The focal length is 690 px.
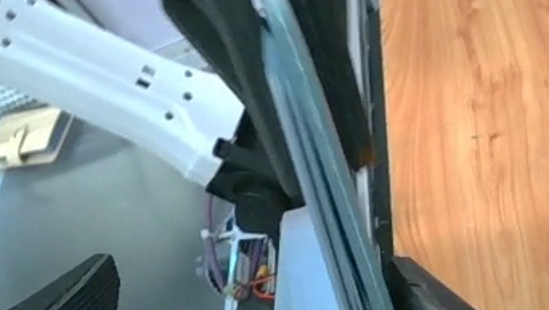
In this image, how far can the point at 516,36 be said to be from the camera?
1.943 ft

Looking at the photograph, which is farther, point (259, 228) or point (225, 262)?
point (225, 262)

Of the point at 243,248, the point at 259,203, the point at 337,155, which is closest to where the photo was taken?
the point at 337,155

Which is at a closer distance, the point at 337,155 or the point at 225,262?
the point at 337,155

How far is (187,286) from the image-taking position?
1.961 feet

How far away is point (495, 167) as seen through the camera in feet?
1.721

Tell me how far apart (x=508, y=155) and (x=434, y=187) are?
6.1cm

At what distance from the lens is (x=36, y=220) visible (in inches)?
29.82

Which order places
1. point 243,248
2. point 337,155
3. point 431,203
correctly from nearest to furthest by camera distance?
point 337,155
point 431,203
point 243,248

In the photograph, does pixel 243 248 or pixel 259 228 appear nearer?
pixel 259 228

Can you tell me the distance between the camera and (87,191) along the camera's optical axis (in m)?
0.744

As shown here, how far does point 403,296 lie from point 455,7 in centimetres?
56.6

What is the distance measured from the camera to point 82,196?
743 millimetres

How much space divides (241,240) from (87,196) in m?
0.226

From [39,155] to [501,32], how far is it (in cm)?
52.2

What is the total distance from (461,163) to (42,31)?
0.322 meters

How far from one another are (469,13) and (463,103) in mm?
106

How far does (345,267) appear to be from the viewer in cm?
12.3

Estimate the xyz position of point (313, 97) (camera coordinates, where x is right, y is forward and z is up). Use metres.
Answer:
(0.007, 0.125, 0.010)

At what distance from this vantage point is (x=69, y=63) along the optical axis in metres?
0.431

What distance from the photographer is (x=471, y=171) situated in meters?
0.534

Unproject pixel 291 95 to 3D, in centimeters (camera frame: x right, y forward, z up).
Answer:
(0.3, 12.8, 1.1)

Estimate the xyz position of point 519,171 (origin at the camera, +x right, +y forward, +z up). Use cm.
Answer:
(18.3, 51.3, -1.2)
